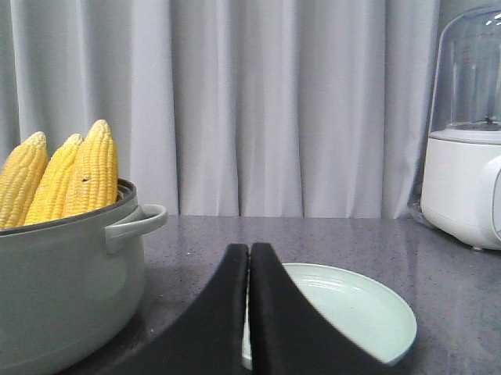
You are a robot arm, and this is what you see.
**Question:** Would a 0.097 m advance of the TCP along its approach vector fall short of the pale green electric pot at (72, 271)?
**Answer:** yes

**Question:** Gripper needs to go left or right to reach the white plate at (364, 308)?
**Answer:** right

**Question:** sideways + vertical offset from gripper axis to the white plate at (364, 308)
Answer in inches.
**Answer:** right 4.5, down 7.7

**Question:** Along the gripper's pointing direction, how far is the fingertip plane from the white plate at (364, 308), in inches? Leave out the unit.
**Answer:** 8.5

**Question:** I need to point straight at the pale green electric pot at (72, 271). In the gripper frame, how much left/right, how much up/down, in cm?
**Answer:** left 13.7, down 10.7

